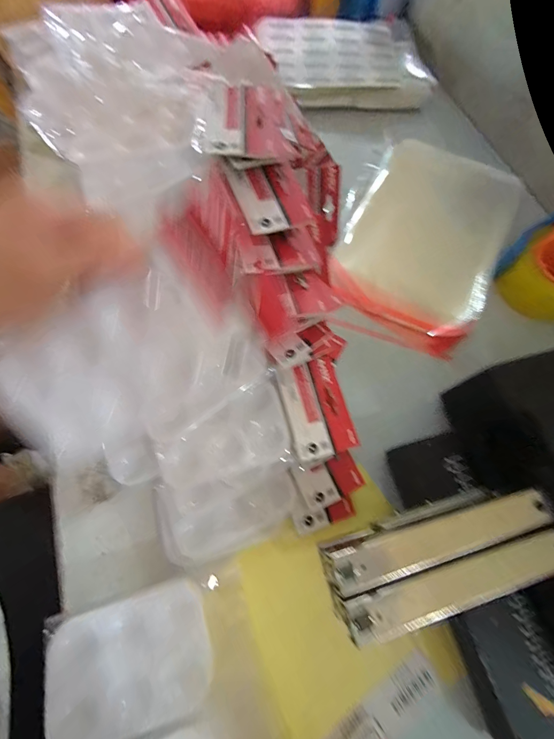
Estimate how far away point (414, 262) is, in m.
0.451
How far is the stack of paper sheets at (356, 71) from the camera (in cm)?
56.8
